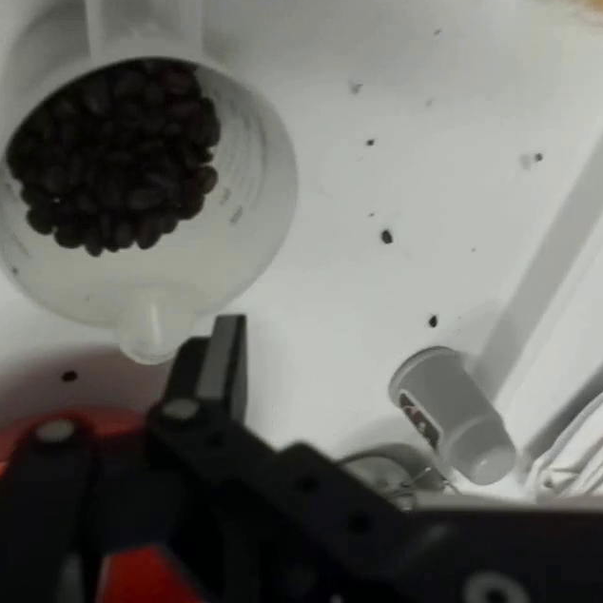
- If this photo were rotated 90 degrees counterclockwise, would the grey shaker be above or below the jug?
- above
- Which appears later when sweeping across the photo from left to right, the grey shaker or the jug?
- the grey shaker
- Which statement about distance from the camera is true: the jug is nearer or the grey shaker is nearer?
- the jug is nearer
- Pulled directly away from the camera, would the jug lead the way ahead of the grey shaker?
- no
